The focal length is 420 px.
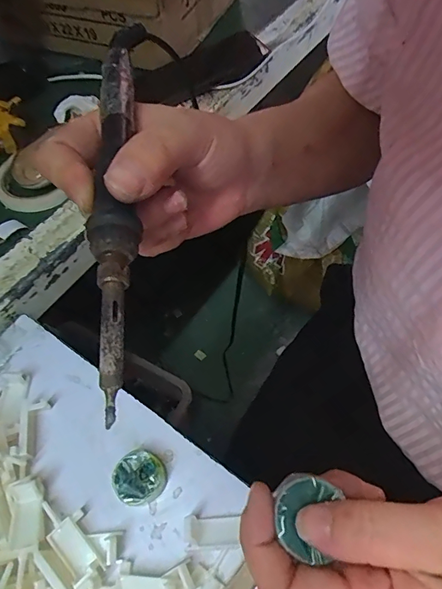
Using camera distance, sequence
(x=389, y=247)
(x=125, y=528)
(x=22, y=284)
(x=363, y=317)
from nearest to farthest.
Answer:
(x=389, y=247) < (x=125, y=528) < (x=363, y=317) < (x=22, y=284)

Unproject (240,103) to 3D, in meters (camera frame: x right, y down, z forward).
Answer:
(0.025, -0.236, 0.518)

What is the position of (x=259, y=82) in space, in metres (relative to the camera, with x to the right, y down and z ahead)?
(0.049, -0.268, 0.528)

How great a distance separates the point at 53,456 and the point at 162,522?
3.76 inches

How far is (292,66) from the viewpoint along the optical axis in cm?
57.9

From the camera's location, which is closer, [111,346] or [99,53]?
[111,346]

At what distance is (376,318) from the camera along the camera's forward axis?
28.7 cm

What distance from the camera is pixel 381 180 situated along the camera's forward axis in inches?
9.19

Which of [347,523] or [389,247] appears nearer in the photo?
[347,523]

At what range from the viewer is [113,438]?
31.3 cm

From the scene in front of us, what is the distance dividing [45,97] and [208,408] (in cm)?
71.6

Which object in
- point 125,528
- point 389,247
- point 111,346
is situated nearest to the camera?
point 111,346

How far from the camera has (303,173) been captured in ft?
0.989

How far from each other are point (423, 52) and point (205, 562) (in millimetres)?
318

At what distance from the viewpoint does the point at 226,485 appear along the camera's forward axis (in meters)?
0.288

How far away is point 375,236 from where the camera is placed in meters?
0.261

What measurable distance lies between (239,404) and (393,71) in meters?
0.877

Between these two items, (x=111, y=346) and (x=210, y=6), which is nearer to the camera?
(x=111, y=346)

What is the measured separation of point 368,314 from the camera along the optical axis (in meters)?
0.301

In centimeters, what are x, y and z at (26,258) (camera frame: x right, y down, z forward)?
(-17.9, -3.3, 38.5)

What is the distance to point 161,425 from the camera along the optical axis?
1.022ft

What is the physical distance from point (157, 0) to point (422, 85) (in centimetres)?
37.0

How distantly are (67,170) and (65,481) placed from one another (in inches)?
8.89
